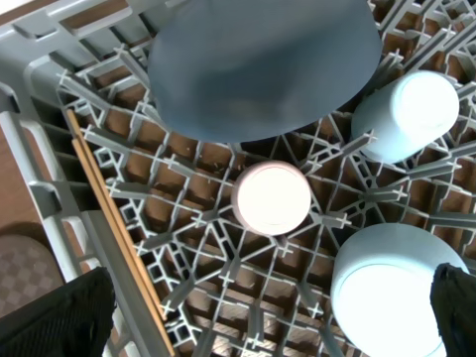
Distance, please: fingertips to the dark-blue bowl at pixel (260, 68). Tell me briefly. Answer: Around 6 inches, I'd say.
